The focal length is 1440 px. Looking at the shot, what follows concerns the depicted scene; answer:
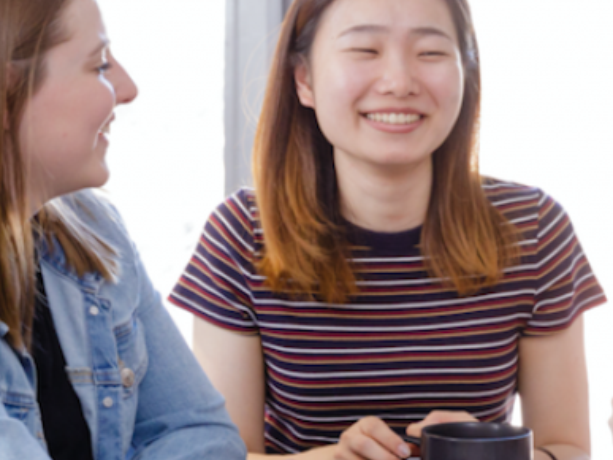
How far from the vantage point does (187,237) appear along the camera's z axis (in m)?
3.11

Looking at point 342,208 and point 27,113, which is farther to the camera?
point 342,208

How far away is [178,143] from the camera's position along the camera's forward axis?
3080 mm

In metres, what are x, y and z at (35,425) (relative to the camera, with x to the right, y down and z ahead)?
(-0.25, 0.19, 1.42)

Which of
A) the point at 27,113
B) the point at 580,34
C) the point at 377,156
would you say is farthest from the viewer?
the point at 580,34

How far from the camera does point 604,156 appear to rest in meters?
2.85

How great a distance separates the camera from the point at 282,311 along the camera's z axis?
1961 mm

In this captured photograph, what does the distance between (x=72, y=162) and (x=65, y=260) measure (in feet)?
0.38

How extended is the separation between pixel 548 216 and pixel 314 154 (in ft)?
1.13

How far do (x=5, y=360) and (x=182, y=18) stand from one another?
1.75 metres

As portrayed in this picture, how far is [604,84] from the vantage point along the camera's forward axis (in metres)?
2.83

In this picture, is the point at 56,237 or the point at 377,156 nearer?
the point at 56,237

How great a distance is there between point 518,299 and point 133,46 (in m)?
1.36

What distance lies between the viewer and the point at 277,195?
1.98 m

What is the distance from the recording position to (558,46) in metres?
2.85

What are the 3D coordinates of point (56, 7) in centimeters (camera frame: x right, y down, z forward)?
(-24, -22, 146)

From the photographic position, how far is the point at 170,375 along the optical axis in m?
1.62

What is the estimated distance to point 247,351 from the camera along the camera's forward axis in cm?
199

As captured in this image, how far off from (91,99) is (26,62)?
8 cm

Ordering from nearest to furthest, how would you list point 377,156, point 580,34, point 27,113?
point 27,113 → point 377,156 → point 580,34

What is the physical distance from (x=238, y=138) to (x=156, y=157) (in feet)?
0.67

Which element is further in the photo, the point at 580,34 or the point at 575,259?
the point at 580,34

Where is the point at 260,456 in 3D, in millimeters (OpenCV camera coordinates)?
(-58, 294, 1903)
